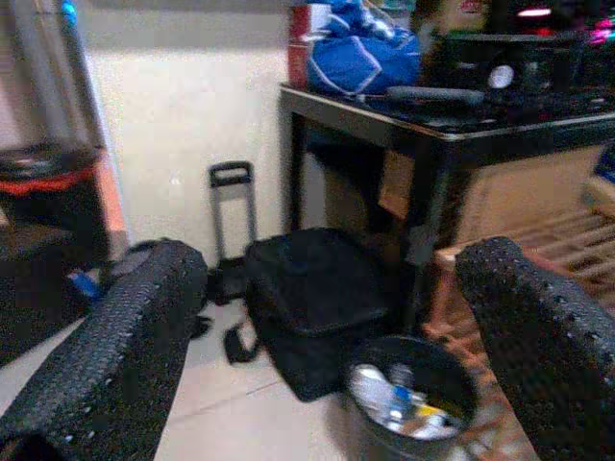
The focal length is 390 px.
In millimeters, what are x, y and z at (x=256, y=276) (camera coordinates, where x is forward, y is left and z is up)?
(1061, 147, -138)

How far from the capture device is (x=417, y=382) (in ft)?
2.783

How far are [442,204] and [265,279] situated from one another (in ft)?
1.693

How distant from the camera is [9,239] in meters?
1.052

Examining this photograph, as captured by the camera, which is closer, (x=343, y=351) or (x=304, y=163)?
(x=343, y=351)

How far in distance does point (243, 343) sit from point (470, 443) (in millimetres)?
612

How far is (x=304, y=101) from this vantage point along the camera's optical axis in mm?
1061

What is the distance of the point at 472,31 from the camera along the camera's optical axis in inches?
48.27

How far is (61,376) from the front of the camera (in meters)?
0.055

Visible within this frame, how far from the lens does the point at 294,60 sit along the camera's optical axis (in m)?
1.183

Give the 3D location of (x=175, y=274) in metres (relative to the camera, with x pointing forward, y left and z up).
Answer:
(0.082, 0.029, -0.010)

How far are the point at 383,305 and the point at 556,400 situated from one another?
2.881 ft

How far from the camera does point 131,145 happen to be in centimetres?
112.4

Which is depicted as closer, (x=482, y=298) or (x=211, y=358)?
(x=482, y=298)

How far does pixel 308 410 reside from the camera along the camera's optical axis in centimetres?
91.9

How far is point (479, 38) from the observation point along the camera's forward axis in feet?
3.239

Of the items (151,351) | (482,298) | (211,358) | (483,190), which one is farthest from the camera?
(211,358)

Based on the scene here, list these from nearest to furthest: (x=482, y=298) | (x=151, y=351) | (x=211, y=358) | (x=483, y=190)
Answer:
(x=151, y=351), (x=482, y=298), (x=483, y=190), (x=211, y=358)

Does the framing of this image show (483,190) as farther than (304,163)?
No

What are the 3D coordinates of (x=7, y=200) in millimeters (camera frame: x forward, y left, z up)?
(1239, 981, 83)

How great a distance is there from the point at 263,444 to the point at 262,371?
197 mm

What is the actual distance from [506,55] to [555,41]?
188 millimetres

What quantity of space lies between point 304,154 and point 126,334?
4.109 ft
